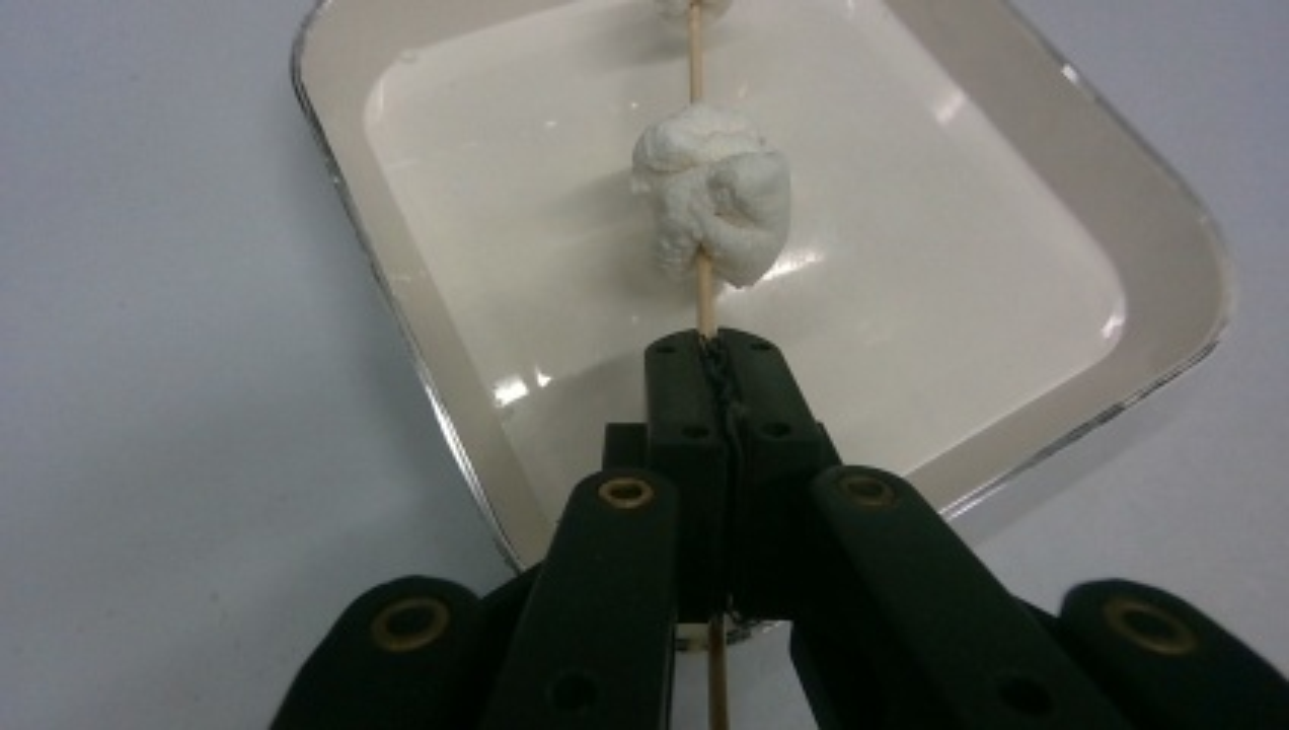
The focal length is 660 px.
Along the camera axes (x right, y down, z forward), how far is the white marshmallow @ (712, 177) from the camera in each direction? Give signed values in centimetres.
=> (1.0, -2.7, 9.6)
